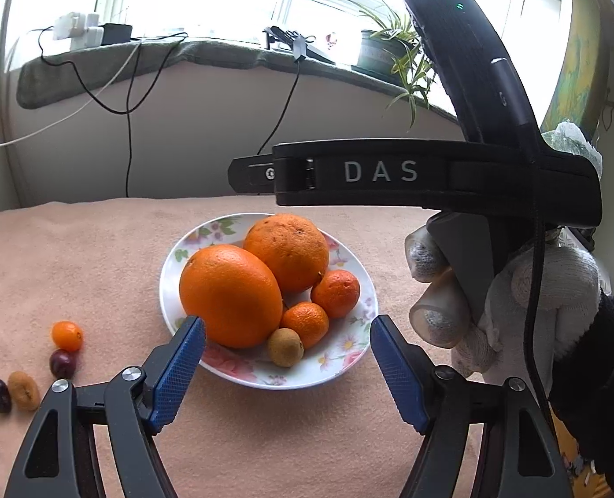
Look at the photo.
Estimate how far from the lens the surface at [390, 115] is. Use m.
Around 0.511 meters.
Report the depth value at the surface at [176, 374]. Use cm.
8.0 centimeters.
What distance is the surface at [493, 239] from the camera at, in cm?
Roughly 9.9 centimeters.
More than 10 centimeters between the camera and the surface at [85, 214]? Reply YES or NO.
YES.
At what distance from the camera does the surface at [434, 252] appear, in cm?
Estimated at 12.6 centimeters.
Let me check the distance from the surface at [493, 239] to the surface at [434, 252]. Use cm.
Looks like 3.3 centimeters.
